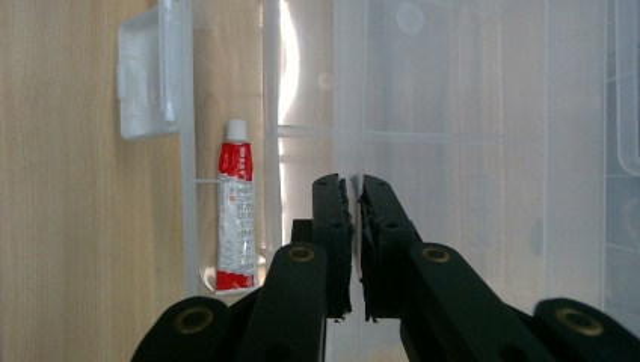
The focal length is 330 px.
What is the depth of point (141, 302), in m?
0.237
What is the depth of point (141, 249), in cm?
23.8
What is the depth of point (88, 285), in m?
0.225
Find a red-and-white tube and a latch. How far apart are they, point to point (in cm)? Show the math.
Red-and-white tube: at (236, 219), depth ≈ 23.2 cm
Latch: at (147, 71), depth ≈ 18.4 cm
Difference in the image plane ≈ 9.7 cm
Depth difference = 23.2 − 18.4 = 4.8 cm
Straight-line distance = √(difference in the image plane² + depth difference²) = √(9.7² + 4.8²) = 10.8 cm
